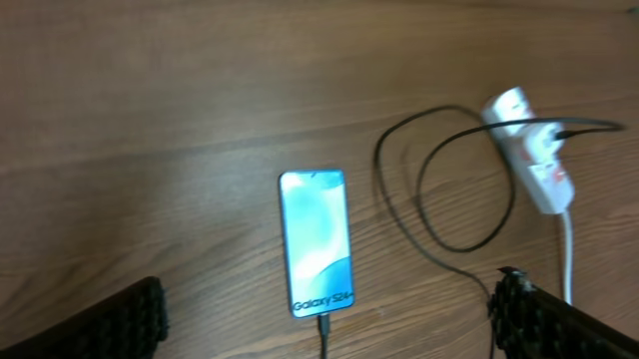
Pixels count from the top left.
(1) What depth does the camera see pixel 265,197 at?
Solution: Looks like 34.9 cm.
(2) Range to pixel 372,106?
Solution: It's roughly 40.7 cm from the lens.
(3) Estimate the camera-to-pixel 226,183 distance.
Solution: Approximately 33.5 cm.
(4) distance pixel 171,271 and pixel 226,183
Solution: Approximately 9.9 cm.
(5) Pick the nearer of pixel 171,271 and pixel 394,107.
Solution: Closer: pixel 171,271
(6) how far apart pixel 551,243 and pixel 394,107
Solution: Roughly 35.4 cm.
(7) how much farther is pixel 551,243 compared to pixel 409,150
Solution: Roughly 9.4 cm farther from the camera.
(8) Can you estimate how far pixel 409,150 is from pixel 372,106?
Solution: The distance is about 7.6 cm.
